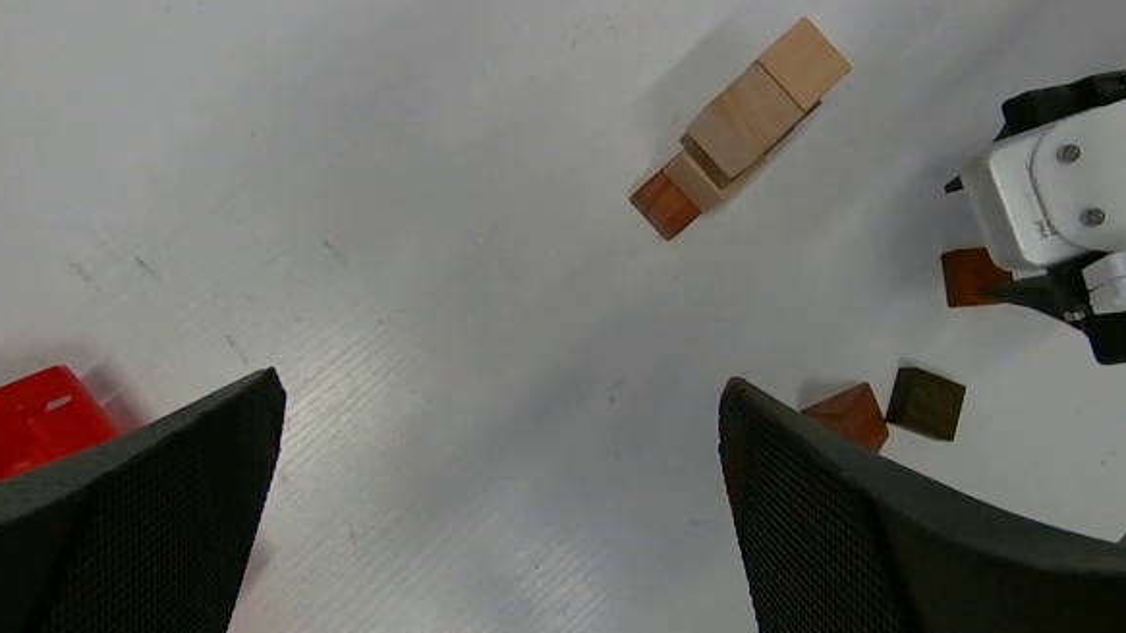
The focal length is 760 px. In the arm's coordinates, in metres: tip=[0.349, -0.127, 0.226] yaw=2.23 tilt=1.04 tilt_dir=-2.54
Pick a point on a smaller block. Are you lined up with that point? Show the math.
Smaller block: at (926, 402)
Where the gripper would land, going straight down: (473, 402)
Gap right in the image ≈ 0.225 m
Gap up in the image ≈ 0.003 m
Image right, in the arm's axes = (cos(yaw), sin(yaw)) = (cos(2.23), sin(2.23)) = (-0.612, 0.790)
Image up, in the arm's axes = (-sin(yaw), cos(yaw)) = (-0.790, -0.612)
Move = gap right * image right + gap up * image up = 0.225 * (-0.612, 0.790) + 0.003 * (-0.790, -0.612) = (-0.140, 0.176) m
Target = tip + move = (0.349, -0.127) + (-0.140, 0.176) = (0.209, 0.049) m
Length of the move = sqrt((-0.140)^2 + 0.176^2) = 0.225 m
Lined up (within 0.02 m)? 0.225 >= 0.02, so no
